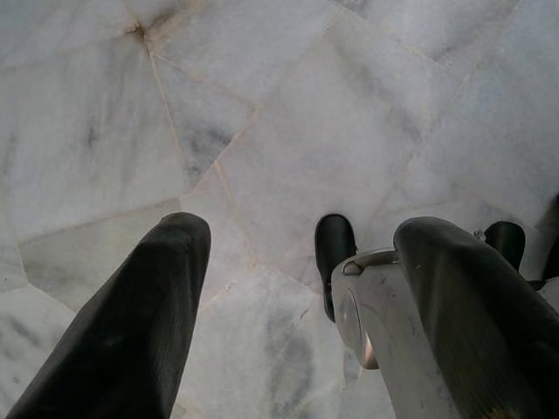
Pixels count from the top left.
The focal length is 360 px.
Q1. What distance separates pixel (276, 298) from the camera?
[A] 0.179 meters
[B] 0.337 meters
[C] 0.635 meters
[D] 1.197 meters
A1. C

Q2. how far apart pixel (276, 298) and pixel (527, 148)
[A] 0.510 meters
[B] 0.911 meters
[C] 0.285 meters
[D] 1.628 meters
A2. A

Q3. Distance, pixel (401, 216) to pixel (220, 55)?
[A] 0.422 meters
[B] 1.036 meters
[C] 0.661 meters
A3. A

